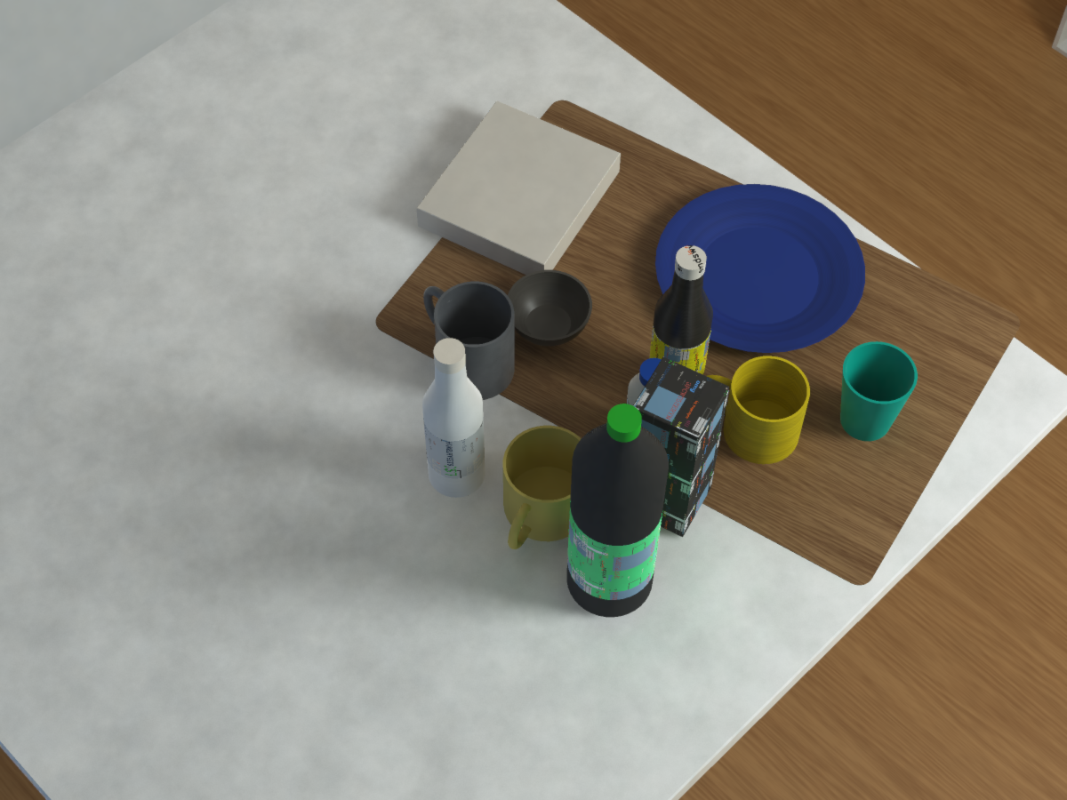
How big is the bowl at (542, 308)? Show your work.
Physical size ~ 8.8 cm
Endpoints: (514, 314), (592, 299)
Size in pixels = sqrt((592 - 514)**2 + (314 - 299)**2) = 79 px
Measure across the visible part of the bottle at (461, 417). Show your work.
Physical size ~ 6.0 cm
Endpoints: (423, 419), (483, 416)
Size in pixels = sqrt((483 - 423)**2 + (419 - 416)**2) = 60 px
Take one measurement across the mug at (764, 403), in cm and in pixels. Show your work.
Physical size ~ 11.0 cm
Endpoints: (752, 359), (780, 459)
Size in pixels = sqrt((780 - 752)**2 + (459 - 359)**2) = 104 px
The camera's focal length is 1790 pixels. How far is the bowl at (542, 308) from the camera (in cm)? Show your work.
Distance from the camera = focal length * physical size / size in pixels = 1790 * 8.8 / 79 = 199.4 cm
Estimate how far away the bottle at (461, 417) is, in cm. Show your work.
Distance from the camera = focal length * physical size / size in pixels = 1790 * 6.0 / 60 = 179.0 cm
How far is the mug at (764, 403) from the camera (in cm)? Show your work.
Distance from the camera = focal length * physical size / size in pixels = 1790 * 11.0 / 104 = 189.3 cm
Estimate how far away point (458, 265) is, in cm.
203.1
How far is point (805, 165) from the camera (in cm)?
329.9
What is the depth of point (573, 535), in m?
1.704
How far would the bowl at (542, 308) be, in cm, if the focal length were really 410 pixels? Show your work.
Distance from the camera = focal length * physical size / size in pixels = 410 * 8.8 / 79 = 45.7 cm
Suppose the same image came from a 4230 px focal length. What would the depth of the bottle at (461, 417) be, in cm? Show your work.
Distance from the camera = focal length * physical size / size in pixels = 4230 * 6.0 / 60 = 423.0 cm
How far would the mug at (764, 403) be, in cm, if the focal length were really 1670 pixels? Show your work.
Distance from the camera = focal length * physical size / size in pixels = 1670 * 11.0 / 104 = 176.6 cm
